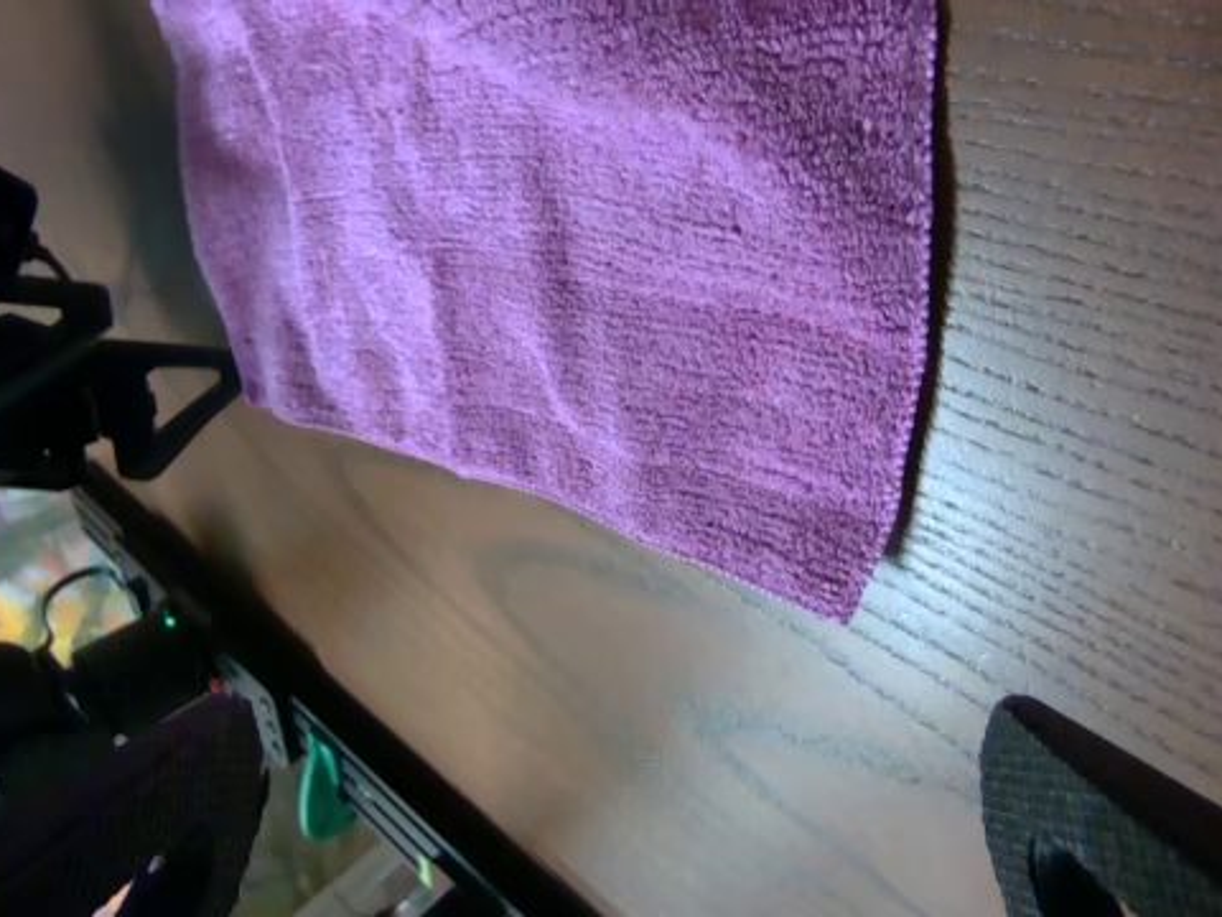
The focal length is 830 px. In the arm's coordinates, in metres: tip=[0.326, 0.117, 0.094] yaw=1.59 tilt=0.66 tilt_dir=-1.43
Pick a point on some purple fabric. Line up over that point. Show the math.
Purple fabric: pixel (558, 212)
Where the gripper would land: (935, 426)
Error right in the picture: about -0.102 m
Error up in the picture: about 0.029 m
Picture right, in the arm's axes = (cos(yaw), sin(yaw)) = (cos(1.59), sin(1.59)) = (-0.019, 1.000)
Picture up, in the arm's axes = (-sin(yaw), cos(yaw)) = (-1.000, -0.019)
Move = error right * picture right + error up * picture up = -0.102 * (-0.019, 1.000) + 0.029 * (-1.000, -0.019) = (-0.027, -0.103) m
Target = tip + move = (0.326, 0.117) + (-0.027, -0.103) = (0.299, 0.014) m
Distance to move = sqrt((-0.027)^2 + (-0.103)^2) = 0.106 m
Lined up to begin with (within 0.02 m)? 0.106 >= 0.02, so no
